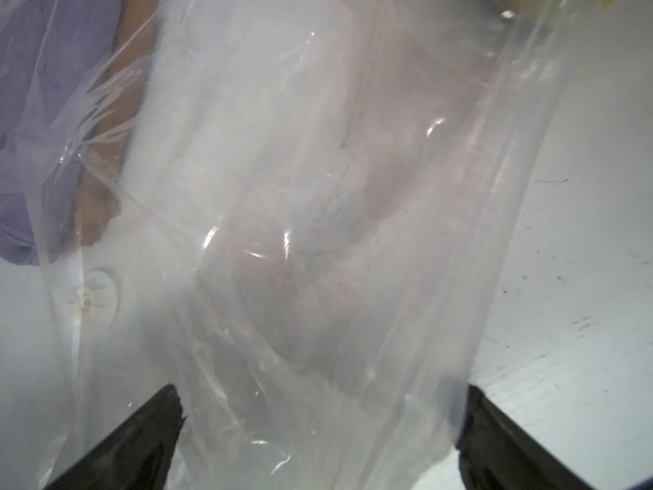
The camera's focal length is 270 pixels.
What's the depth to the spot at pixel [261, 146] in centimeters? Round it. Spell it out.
twenty-two centimetres

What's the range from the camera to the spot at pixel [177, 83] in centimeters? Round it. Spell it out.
twenty-five centimetres

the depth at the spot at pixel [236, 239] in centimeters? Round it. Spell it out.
twenty-one centimetres

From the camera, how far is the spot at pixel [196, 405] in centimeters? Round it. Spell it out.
nineteen centimetres

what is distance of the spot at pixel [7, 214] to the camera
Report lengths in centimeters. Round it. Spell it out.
nineteen centimetres

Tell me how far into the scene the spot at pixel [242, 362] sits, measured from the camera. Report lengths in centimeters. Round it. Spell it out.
nineteen centimetres

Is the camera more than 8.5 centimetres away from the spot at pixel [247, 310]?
yep

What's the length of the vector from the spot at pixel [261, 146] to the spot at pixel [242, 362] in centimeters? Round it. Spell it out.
fifteen centimetres

